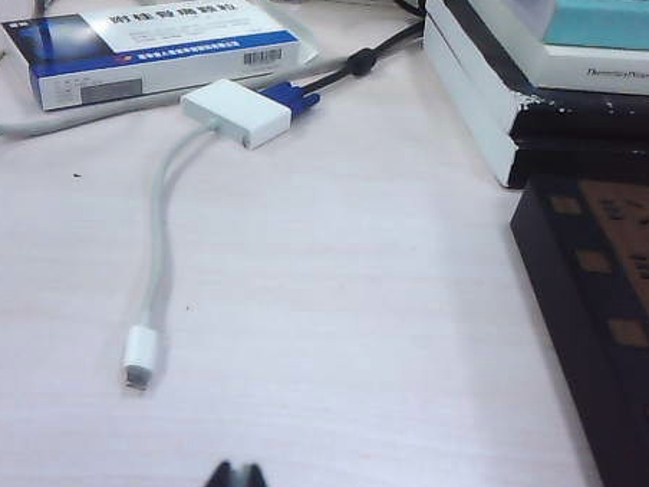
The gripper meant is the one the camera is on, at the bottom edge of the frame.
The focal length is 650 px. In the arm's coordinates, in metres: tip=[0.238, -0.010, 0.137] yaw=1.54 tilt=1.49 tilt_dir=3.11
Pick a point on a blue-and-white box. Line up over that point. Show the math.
Blue-and-white box: at (152, 48)
Going straight down, the gripper lands: below the picture
Gap right in the picture ≈ -0.092 m
Gap up in the picture ≈ 0.371 m
Picture right, in the arm's axes = (cos(yaw), sin(yaw)) = (cos(1.54), sin(1.54)) = (0.031, 1.000)
Picture up, in the arm's axes = (-sin(yaw), cos(yaw)) = (-1.000, 0.031)
Move = gap right × picture right + gap up × picture up = -0.092 × (0.031, 1.000) + 0.371 × (-1.000, 0.031) = (-0.374, -0.080) m
New position = tip + move = (0.238, -0.010) + (-0.374, -0.080) = (-0.136, -0.090) m
Length of the move = √((-0.374)² + (-0.080)²) = 0.382 m
Already lined up (within 0.02 m)? 0.382 ≥ 0.02, so no
